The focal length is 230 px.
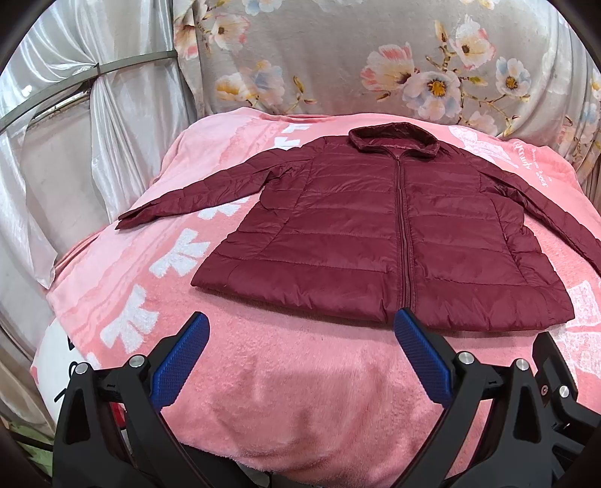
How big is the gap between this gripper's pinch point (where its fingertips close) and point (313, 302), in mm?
89

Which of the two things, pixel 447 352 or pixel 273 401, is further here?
pixel 273 401

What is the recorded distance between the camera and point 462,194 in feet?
1.075

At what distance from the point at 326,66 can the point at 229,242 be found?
642mm

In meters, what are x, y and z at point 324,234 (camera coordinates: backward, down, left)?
(-0.304, -0.012, -0.032)

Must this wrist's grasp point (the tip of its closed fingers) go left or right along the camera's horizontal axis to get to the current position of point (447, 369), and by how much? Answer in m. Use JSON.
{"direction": "right", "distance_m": 0.052}

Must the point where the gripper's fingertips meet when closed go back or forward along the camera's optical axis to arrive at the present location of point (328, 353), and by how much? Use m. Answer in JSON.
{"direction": "forward", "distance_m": 0.074}

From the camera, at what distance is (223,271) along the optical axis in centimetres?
27.2

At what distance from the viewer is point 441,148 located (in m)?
0.472

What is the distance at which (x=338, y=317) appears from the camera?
0.232m

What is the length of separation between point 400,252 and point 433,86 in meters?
0.671

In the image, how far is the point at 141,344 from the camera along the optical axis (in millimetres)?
225

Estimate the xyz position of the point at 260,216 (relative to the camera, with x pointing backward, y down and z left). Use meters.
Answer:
(-0.376, -0.044, 0.065)

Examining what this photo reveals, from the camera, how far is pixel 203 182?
53.7 cm

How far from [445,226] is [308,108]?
67.9cm

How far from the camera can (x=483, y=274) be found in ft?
0.660

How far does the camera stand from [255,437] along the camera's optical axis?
0.147m

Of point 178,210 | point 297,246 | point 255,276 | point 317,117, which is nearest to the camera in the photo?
point 255,276

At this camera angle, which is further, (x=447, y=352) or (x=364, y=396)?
(x=364, y=396)

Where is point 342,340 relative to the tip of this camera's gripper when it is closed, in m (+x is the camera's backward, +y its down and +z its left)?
(-0.082, 0.061, -0.042)

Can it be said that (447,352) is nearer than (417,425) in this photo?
Yes

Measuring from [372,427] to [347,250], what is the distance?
0.630 feet

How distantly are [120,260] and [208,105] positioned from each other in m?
0.705

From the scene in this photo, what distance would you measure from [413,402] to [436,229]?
0.221 meters

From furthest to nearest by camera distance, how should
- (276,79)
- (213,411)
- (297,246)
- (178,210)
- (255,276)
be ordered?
(276,79), (178,210), (297,246), (255,276), (213,411)

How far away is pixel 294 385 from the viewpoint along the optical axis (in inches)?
7.30

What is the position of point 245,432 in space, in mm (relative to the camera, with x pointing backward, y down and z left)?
(-152, 170, 49)
